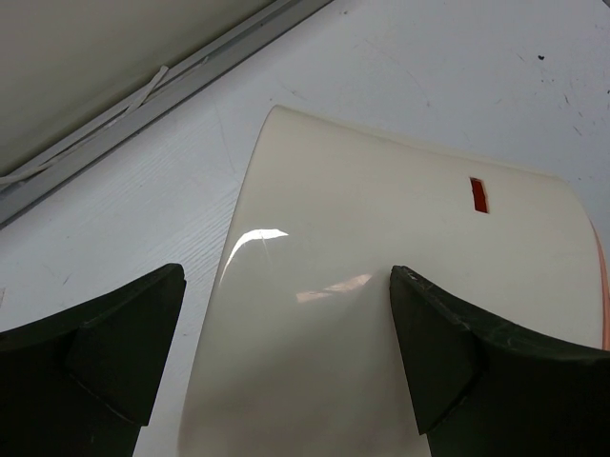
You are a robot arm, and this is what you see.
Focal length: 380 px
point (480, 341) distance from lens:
75 millimeters.
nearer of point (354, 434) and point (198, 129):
Point (354, 434).
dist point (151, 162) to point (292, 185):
303 millimeters.
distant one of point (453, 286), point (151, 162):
Point (151, 162).
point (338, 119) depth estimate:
439 millimeters.
